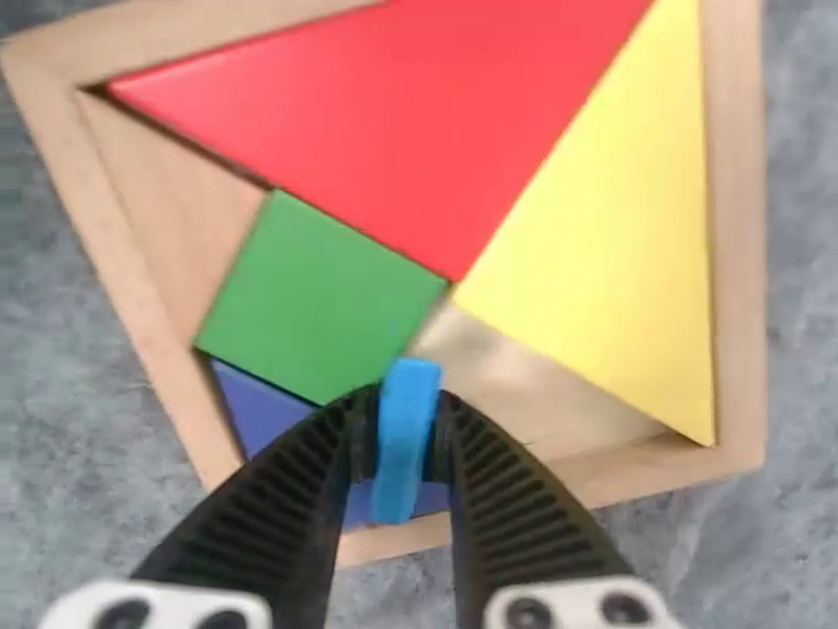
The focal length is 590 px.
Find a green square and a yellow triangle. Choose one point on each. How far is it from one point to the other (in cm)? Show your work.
Green square: at (308, 302), depth ≈ 11.8 cm
Yellow triangle: at (616, 250), depth ≈ 12.2 cm
Gap across the image ≈ 6.3 cm
Depth gap = 12.2 − 11.8 = 0.4 cm
Total distance = √(gap across the image² + depth gap²) = √(6.3² + 0.4²) = 6.3 cm
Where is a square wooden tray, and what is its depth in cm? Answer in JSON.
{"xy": [733, 262], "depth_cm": 12.5}
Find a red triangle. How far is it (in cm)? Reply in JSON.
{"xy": [394, 106], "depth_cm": 10.6}
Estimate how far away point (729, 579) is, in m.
0.17
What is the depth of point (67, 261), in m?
0.12
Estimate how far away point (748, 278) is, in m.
0.13
